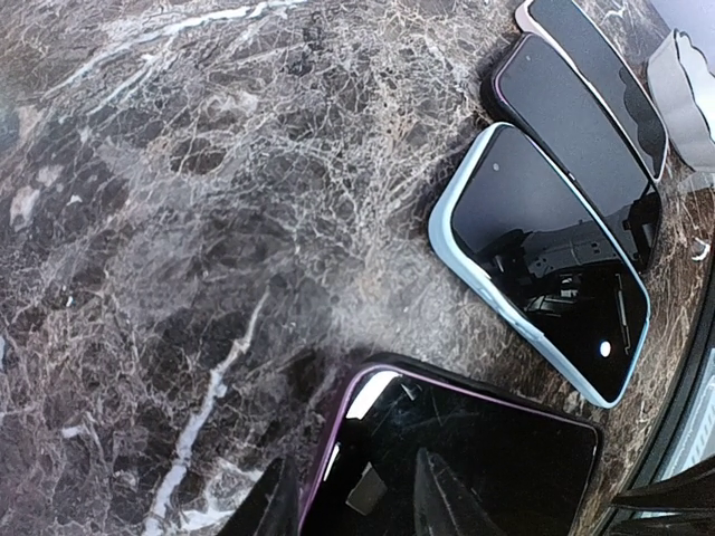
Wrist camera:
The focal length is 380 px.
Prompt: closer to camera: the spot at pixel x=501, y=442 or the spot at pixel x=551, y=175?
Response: the spot at pixel x=501, y=442

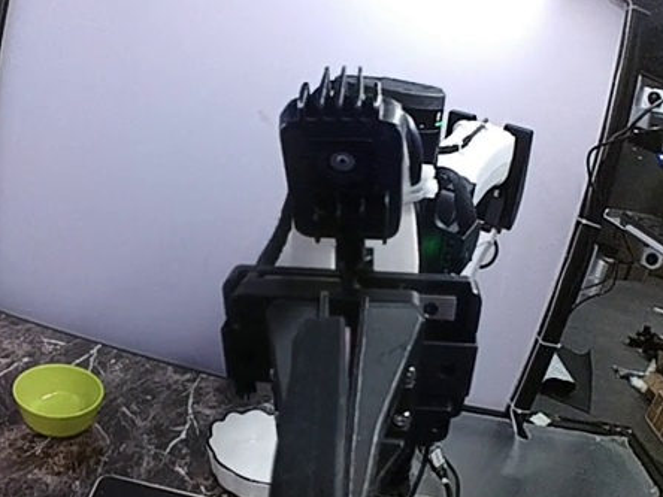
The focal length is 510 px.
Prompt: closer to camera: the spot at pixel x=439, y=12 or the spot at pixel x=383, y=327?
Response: the spot at pixel x=383, y=327

